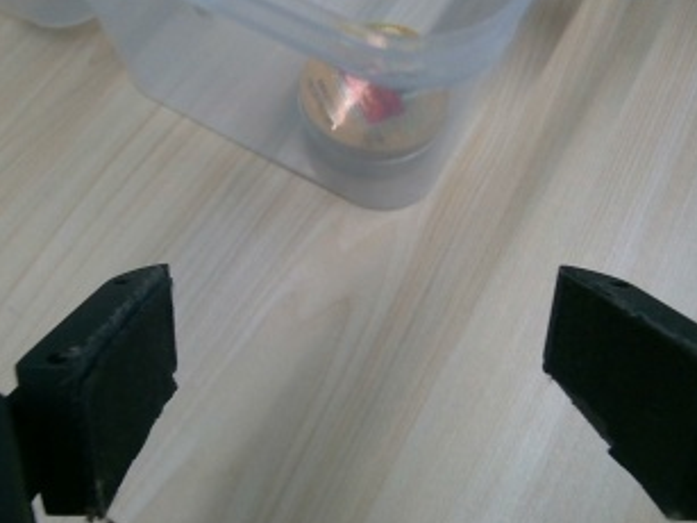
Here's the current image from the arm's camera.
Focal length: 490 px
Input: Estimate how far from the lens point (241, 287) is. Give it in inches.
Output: It's 8.4 inches away.
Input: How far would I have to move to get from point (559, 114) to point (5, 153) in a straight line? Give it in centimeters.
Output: Roughly 28.0 centimeters.
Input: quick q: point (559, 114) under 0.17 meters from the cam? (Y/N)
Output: N
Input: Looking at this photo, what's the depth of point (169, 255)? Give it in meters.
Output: That's 0.219 meters.
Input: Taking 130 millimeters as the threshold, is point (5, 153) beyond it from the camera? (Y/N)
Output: Y
